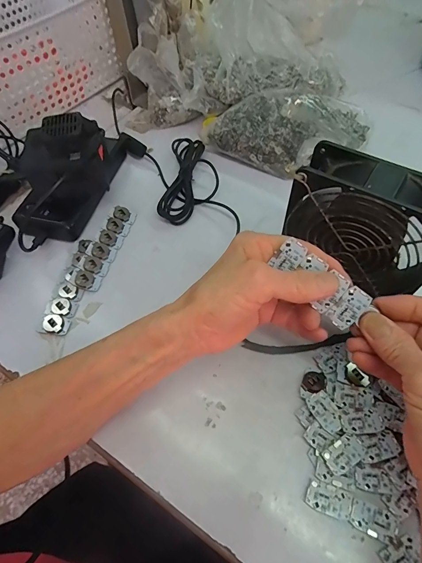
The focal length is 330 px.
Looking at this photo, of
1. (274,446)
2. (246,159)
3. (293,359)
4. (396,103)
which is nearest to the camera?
(274,446)

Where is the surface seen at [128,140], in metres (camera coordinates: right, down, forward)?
(-0.105, -0.181, 0.426)

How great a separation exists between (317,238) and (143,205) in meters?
0.207

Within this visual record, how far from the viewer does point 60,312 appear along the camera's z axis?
1.025ft

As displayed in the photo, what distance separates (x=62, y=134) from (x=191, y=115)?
197 mm

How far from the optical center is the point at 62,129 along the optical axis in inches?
13.27

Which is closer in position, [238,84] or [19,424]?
[19,424]

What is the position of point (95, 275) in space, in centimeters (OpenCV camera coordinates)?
(-11.6, -0.6, 33.3)

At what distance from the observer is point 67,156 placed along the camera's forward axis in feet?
1.093

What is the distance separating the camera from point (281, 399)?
0.875 ft

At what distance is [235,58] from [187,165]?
153 millimetres

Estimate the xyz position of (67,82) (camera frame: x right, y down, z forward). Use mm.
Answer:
(-208, -288, 482)

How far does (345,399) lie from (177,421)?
5.21 inches

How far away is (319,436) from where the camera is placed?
0.247m

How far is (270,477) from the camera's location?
240 mm

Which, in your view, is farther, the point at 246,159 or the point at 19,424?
the point at 246,159

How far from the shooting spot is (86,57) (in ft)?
1.599

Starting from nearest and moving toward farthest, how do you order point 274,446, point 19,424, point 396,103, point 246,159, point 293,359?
point 19,424, point 274,446, point 293,359, point 246,159, point 396,103

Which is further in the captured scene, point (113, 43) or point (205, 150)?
point (113, 43)

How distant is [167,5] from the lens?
429mm

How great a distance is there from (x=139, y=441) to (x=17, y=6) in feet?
2.490

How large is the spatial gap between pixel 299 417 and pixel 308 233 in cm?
14.9

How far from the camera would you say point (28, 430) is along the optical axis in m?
0.224
